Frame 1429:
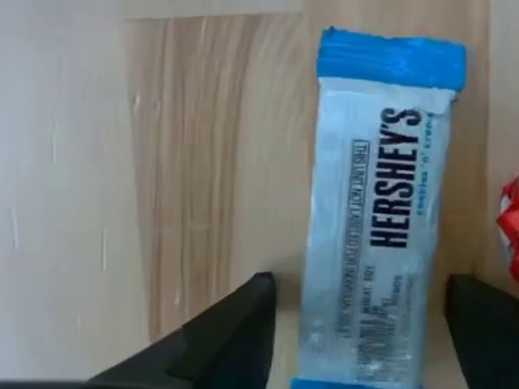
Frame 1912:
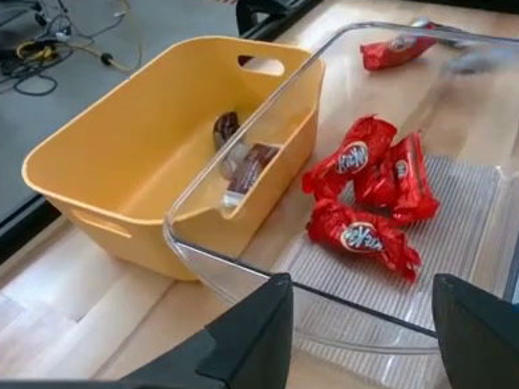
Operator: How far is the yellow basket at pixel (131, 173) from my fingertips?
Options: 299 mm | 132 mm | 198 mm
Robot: 299 mm
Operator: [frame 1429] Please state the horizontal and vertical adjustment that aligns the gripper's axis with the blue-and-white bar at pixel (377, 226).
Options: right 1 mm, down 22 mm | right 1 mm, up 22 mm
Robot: right 1 mm, up 22 mm
